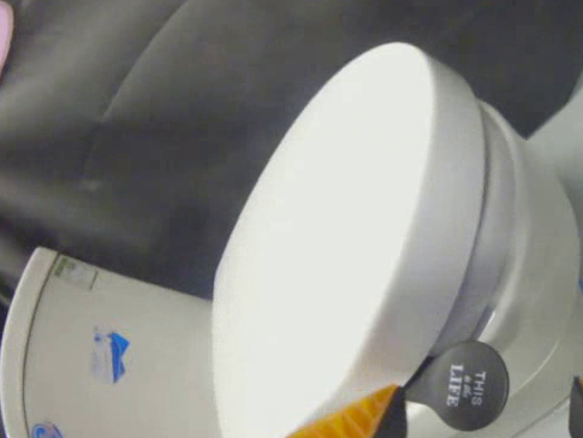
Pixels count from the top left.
Camera distance of the spot at pixel x=364, y=3?
=> roughly 0.549 meters
Which sits in front relative to the camera, the spot at pixel x=165, y=235 or the spot at pixel x=225, y=77?
=> the spot at pixel x=225, y=77
What's the distance from my viewpoint to the spot at pixel x=236, y=28?
=> roughly 0.582 meters
Give the depth of the spot at pixel x=195, y=273 relative to the camera.
=> roughly 0.903 meters
